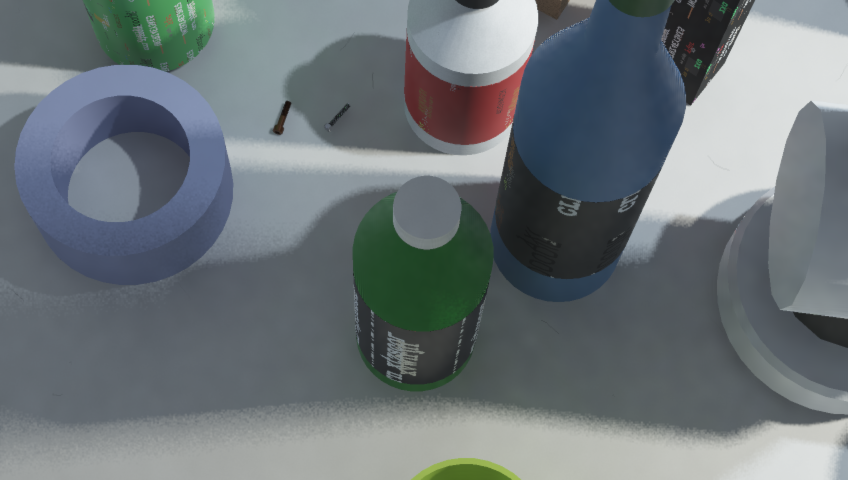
Operator: Check: the bottle at (420, 284) nearer than 2000 mm to camera? Yes or no?
Robot: yes
Operator: What's the distance from my viewpoint to pixel (11, 32)? Reply in plain English.
Robot: Its depth is about 868 mm.
Operator: Depth comparison between pixel (248, 291) and pixel (551, 65): which is farther? Reply in plain English.
Robot: Pixel (248, 291), I'd say.
Operator: Let me check the distance from pixel (463, 443) to the bottle at (420, 284). Reply in plain English.
Robot: roughly 159 mm
Operator: What's the camera depth reading for the bolt at (282, 119)? Reply in plain English.
Robot: It's about 848 mm away.
Operator: So how far is pixel (248, 291) from the bolt at (282, 119)? Reply in plain English.
Robot: Close to 106 mm.
